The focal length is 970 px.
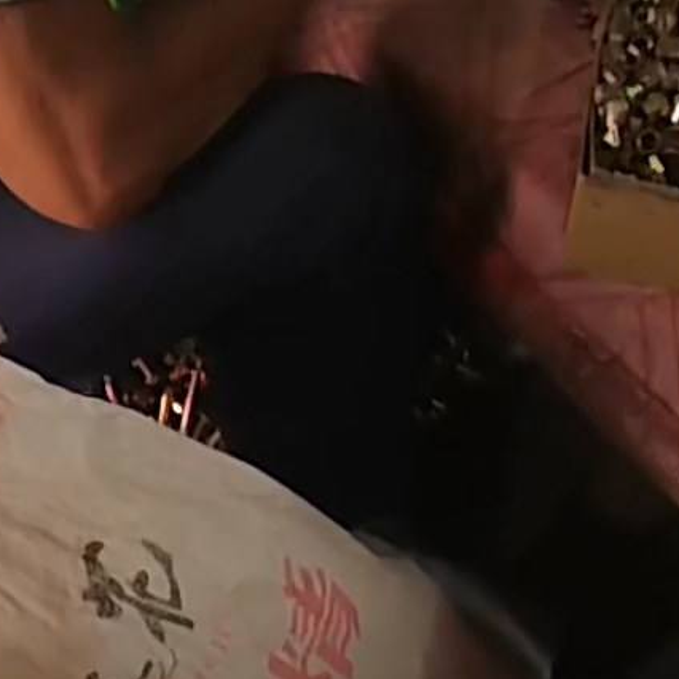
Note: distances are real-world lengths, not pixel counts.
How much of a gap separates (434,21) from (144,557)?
0.402m

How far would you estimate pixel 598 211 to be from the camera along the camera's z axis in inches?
18.71

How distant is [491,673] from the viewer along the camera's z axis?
72.0cm

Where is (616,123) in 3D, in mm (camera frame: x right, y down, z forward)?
(133, -104, 476)

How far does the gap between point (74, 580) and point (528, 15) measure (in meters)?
0.456

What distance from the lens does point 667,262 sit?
491 mm

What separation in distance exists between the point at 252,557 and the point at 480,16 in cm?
38.1

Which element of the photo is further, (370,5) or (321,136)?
(370,5)

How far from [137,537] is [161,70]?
225 mm

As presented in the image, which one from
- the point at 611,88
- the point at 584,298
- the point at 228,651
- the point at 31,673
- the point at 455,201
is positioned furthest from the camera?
the point at 455,201

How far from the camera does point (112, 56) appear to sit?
44.9 cm

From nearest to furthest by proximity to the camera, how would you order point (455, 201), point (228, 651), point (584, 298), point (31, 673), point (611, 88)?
1. point (31, 673)
2. point (228, 651)
3. point (611, 88)
4. point (584, 298)
5. point (455, 201)

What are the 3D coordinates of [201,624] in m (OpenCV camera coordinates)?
(-0.057, 0.119, 0.395)

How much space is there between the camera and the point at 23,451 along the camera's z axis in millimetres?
378

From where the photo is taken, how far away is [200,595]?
16.05 inches

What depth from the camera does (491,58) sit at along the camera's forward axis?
0.609 meters

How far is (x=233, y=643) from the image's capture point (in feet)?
1.331

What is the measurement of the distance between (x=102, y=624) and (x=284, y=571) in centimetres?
12.3

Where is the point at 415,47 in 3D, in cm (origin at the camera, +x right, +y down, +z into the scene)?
(4.7, -18.4, 62.3)

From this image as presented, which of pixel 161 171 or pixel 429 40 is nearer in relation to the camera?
pixel 161 171

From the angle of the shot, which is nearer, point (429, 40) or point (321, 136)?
point (321, 136)

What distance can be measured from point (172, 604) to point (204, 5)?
0.291 meters

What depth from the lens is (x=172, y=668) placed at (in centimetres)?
37.4
